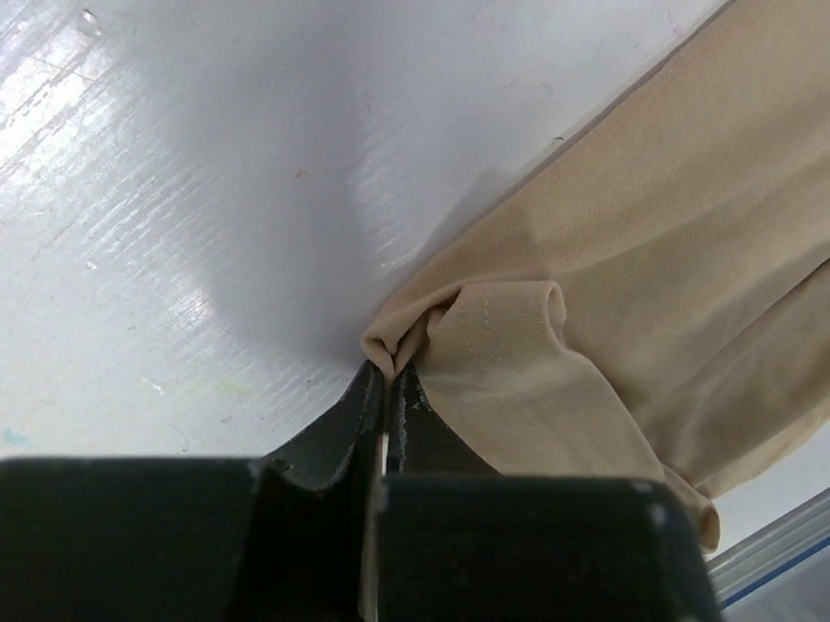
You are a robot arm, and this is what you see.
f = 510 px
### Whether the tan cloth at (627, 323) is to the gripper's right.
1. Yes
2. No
1. Yes

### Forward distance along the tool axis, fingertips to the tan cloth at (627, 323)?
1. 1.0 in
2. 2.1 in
1. 1.0 in

